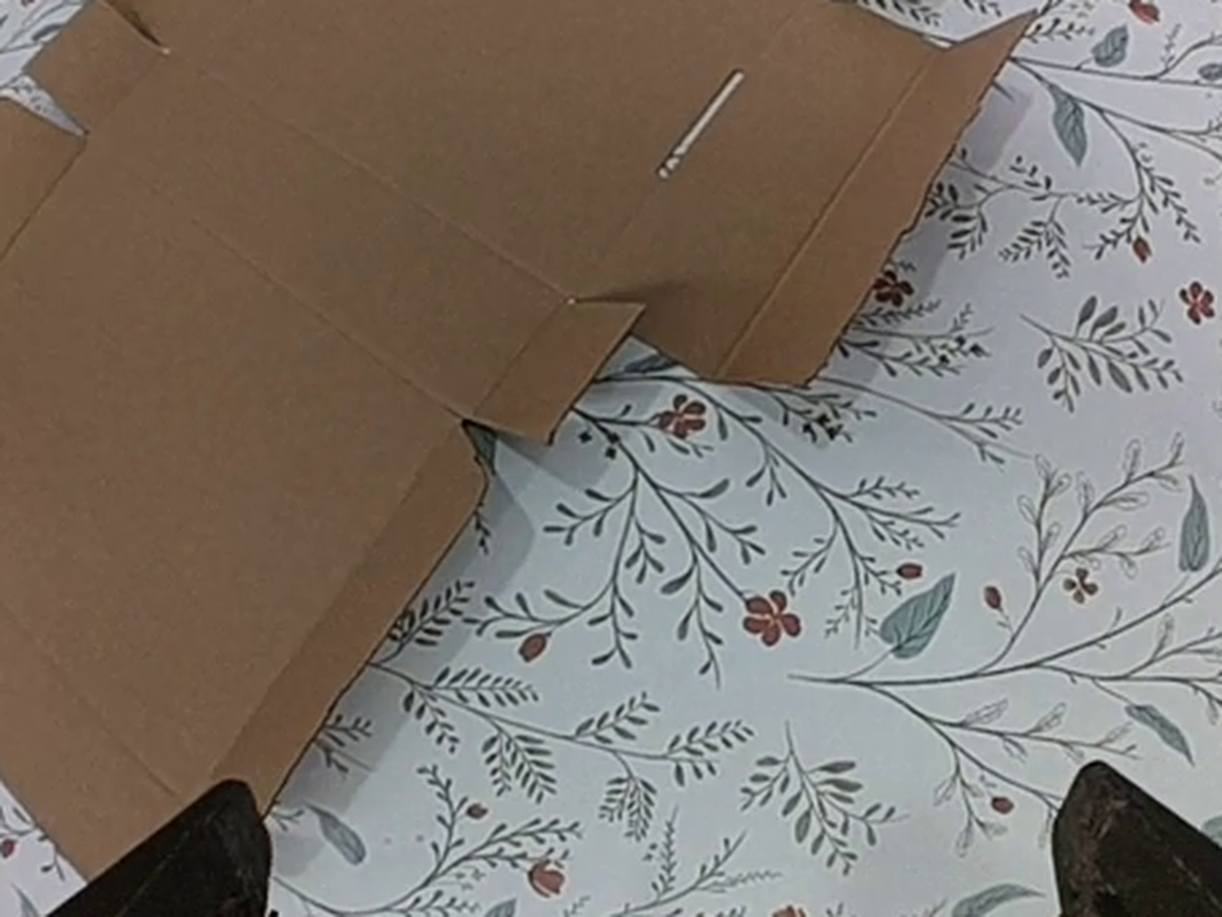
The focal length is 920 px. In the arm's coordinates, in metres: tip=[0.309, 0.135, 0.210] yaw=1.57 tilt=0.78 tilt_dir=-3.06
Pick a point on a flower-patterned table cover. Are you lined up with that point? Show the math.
Flower-patterned table cover: pixel (720, 734)
Going straight down, the gripper lands at: (708, 736)
Error right in the image ≈ 0.004 m
Error up in the image ≈ 0.001 m
Image right, in the arm's axes = (cos(yaw), sin(yaw)) = (cos(1.57), sin(1.57)) = (0.001, 1.000)
Image up, in the arm's axes = (-sin(yaw), cos(yaw)) = (-1.000, 0.001)
Move = error right * image right + error up * image up = 0.004 * (0.001, 1.000) + 0.001 * (-1.000, 0.001) = (-0.001, 0.004) m
Goal = tip + move = (0.309, 0.135) + (-0.001, 0.004) = (0.308, 0.139) m
Length of the move = sqrt((-0.001)^2 + 0.004^2) = 0.004 m
Lined up (within 0.02 m)? 0.004 < 0.02, so yes
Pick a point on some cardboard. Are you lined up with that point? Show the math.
Cardboard: pixel (469, 85)
Going straight down, the gripper lands at: (708, 736)
Error right in the image ≈ -0.092 m
Error up in the image ≈ 0.258 m
Image right, in the arm's axes = (cos(yaw), sin(yaw)) = (cos(1.57), sin(1.57)) = (0.001, 1.000)
Image up, in the arm's axes = (-sin(yaw), cos(yaw)) = (-1.000, 0.001)
Move = error right * image right + error up * image up = -0.092 * (0.001, 1.000) + 0.258 * (-1.000, 0.001) = (-0.258, -0.092) m
Goal = tip + move = (0.309, 0.135) + (-0.258, -0.092) = (0.051, 0.043) m
Length of the move = sqrt((-0.258)^2 + (-0.092)^2) = 0.274 m
Lined up (within 0.02 m)? 0.274 >= 0.02, so no
